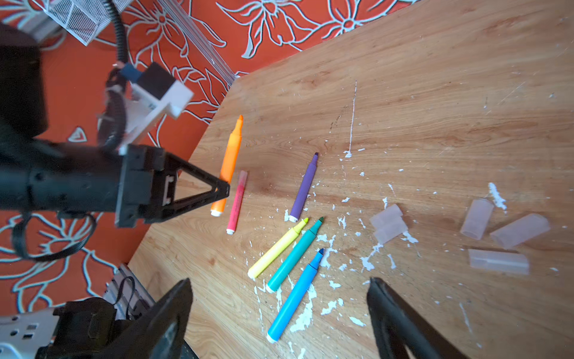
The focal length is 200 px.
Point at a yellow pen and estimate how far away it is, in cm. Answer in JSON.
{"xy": [291, 234], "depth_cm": 30.7}
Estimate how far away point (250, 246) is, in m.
0.354
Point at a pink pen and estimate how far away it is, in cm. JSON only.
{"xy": [234, 216], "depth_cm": 40.3}
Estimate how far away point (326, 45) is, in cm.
55.7
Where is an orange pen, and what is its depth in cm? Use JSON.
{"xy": [228, 167], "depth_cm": 27.2}
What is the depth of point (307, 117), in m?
0.445
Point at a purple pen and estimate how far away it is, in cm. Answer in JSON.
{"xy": [308, 178], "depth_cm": 34.4}
